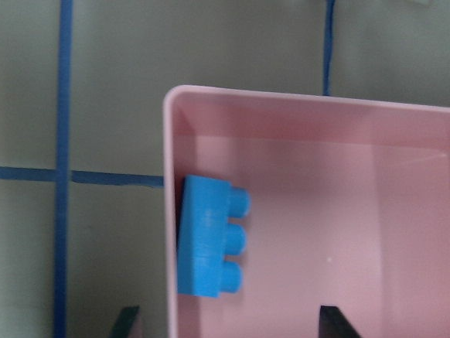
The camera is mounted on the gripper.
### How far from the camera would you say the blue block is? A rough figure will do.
29 centimetres

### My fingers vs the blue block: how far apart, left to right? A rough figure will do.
1 centimetre left

